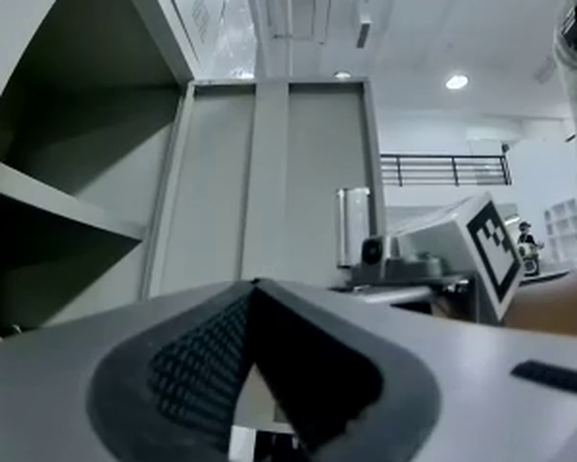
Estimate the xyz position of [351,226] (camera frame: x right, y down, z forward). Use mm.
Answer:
(68, -4, 325)

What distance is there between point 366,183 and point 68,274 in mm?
414

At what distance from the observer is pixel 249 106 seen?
1.116ft

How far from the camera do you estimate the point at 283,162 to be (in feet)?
1.07

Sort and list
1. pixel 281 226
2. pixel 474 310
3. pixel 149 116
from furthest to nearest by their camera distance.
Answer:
pixel 149 116, pixel 281 226, pixel 474 310

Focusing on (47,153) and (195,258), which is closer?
(195,258)

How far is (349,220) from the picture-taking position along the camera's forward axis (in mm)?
326

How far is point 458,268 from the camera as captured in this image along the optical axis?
6.96 inches

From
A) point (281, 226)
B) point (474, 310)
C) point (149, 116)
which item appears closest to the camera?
point (474, 310)

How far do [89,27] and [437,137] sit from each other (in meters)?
6.86

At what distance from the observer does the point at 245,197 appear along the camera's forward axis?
12.78 inches

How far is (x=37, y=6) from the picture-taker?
0.287 feet

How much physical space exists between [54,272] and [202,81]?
1.152 feet

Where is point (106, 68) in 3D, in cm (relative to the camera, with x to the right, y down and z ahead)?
(-25.3, -21.5, 30.9)

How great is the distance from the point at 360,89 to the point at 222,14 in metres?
0.31

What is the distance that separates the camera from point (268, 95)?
33.8 centimetres

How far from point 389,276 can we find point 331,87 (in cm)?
25.4

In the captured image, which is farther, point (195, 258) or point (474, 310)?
point (195, 258)

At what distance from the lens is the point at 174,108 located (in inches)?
14.16

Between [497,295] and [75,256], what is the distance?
0.46 metres

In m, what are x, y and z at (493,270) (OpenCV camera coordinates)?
(0.130, 0.031, 0.177)

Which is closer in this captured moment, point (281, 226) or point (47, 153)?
point (281, 226)

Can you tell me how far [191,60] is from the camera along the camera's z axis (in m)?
0.32
